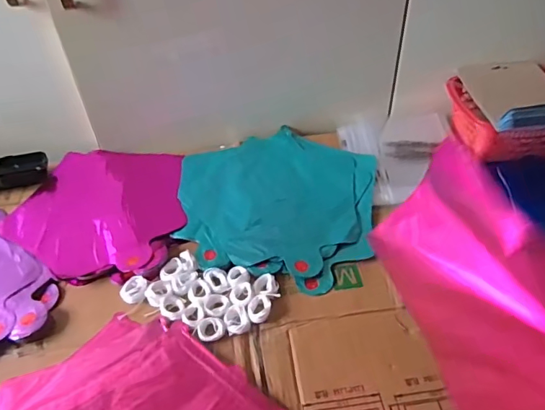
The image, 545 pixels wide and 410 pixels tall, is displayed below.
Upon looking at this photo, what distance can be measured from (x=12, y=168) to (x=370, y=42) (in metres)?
0.558

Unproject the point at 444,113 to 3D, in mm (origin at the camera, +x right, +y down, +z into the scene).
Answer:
(285, -151, 775)

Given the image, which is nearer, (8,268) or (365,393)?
(365,393)

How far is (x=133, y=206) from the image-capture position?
63.2cm

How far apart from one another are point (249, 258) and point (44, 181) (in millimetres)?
350

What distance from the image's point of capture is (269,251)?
557mm

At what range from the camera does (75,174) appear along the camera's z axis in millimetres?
697

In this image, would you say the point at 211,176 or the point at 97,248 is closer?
the point at 97,248

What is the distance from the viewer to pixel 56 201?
653mm

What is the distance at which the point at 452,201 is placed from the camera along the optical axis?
283 mm

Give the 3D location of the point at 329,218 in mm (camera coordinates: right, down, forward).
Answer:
(74, 17, 603)

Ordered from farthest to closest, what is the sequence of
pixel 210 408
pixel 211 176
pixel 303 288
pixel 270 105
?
pixel 270 105 → pixel 211 176 → pixel 303 288 → pixel 210 408

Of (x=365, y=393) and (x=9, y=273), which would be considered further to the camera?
(x=9, y=273)

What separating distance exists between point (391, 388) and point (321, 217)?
22.8cm

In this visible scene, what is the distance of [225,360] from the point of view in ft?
1.551

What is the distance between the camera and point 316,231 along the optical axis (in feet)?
1.914

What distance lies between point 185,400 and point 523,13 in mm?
871

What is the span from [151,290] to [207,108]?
1.050 ft

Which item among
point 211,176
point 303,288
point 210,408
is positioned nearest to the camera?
point 210,408

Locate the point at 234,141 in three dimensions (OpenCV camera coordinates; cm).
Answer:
(-6.1, -10.1, 75.1)

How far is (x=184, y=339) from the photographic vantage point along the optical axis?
47.7 centimetres

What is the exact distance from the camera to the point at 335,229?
1.929 feet

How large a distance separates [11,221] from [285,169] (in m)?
0.378
